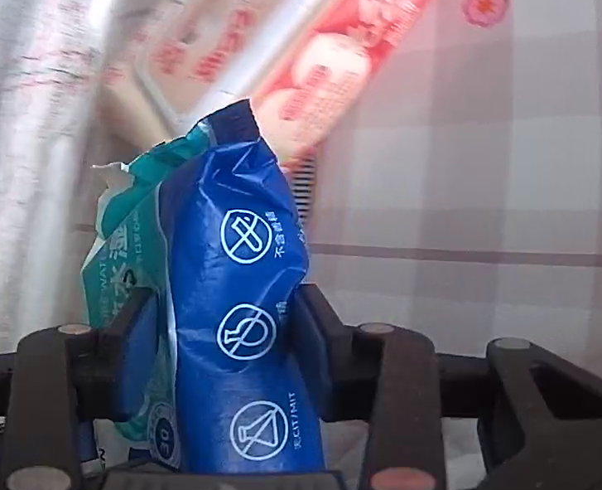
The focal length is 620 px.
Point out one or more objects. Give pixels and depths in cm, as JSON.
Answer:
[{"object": "blue pack", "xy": [238, 249], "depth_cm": 13.2}, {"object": "pink pack", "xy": [279, 8], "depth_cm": 25.2}]

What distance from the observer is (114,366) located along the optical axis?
0.311 feet

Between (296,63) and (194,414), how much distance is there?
0.171 m

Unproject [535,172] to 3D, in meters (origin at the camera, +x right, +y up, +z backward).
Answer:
(0.093, 0.026, -0.231)

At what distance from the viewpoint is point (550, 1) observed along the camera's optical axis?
0.768ft

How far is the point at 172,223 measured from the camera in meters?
0.132

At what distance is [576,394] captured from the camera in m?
0.082

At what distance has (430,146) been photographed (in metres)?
0.261

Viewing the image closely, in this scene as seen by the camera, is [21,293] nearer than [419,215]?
No

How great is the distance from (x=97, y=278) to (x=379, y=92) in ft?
0.571

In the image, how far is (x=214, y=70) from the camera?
0.268 m

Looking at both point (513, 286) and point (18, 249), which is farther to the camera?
point (18, 249)

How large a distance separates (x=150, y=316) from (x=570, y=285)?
16.2cm

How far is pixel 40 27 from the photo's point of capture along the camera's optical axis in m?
0.387

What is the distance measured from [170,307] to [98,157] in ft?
0.947

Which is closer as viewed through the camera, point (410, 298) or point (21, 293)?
point (410, 298)

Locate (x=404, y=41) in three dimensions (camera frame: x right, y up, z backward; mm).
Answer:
(50, 93, -275)

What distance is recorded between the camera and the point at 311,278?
287 mm
